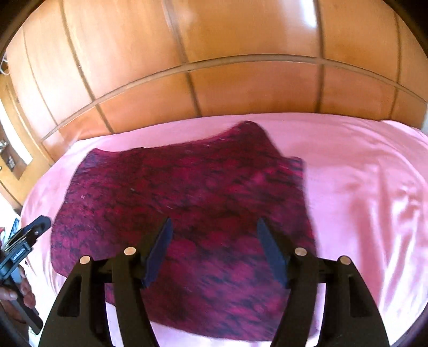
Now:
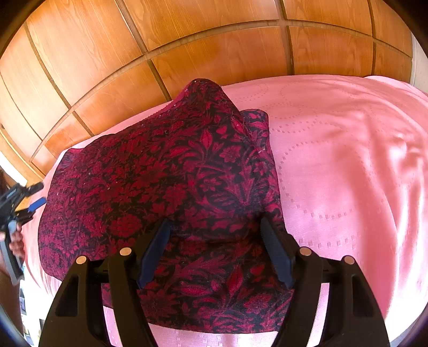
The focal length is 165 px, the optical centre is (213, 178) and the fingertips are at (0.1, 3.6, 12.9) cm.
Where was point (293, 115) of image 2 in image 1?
[321, 164]
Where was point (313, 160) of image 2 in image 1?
[333, 209]
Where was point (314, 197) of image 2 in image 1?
[329, 241]
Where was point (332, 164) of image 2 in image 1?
[347, 214]
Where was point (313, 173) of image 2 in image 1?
[331, 221]
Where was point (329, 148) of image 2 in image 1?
[347, 199]
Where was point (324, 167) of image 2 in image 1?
[340, 217]
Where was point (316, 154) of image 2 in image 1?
[336, 204]
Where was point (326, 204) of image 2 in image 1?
[337, 248]
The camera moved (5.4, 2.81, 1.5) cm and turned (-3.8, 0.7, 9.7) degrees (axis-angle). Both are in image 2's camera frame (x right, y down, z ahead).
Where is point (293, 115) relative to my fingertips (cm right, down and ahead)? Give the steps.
Match in image 1: (321, 164)
Lens distortion: too large to triangulate
Depth: about 25.7 cm
Right of the camera: about 14.4 cm
Down from the camera: about -11.4 cm
Offset = (right, down, depth) - fingertips = (14.4, -11.4, 25.7) - (0.1, 3.6, 12.9) = (14.3, -15.0, 12.8) cm
Between the fingers? no
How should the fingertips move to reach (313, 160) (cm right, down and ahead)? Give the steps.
Match in image 1: (333, 209)
Lens distortion: too large to triangulate
Depth: about 20.3 cm
Right of the camera: about 14.3 cm
Down from the camera: about -2.6 cm
Offset = (right, down, depth) - fingertips = (14.3, -2.6, 20.3) - (0.1, 3.6, 12.9) = (14.2, -6.2, 7.4) cm
Between the fingers? no
